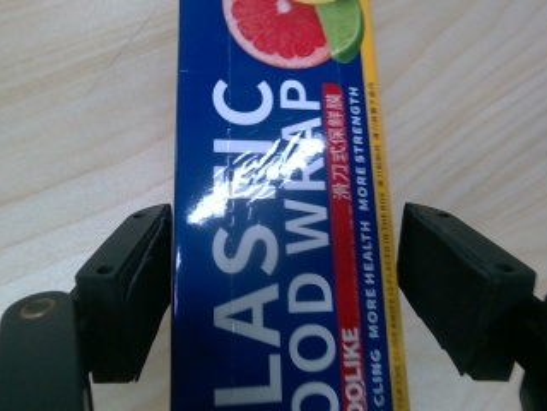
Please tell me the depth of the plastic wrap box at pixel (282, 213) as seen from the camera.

7.4 cm.

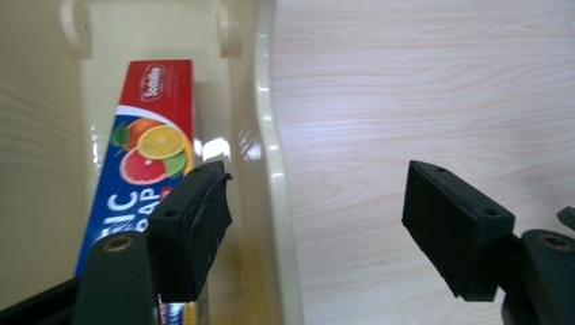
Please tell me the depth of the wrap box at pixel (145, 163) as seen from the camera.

18.5 cm.

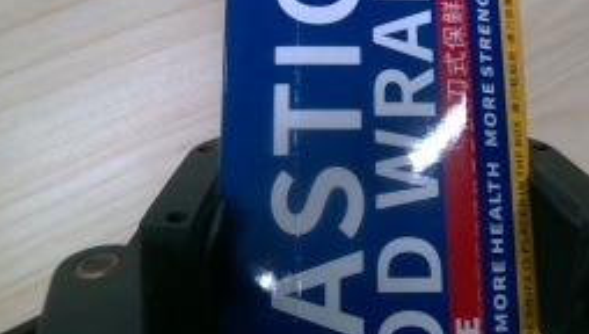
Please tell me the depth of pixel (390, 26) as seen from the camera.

7.6 cm.

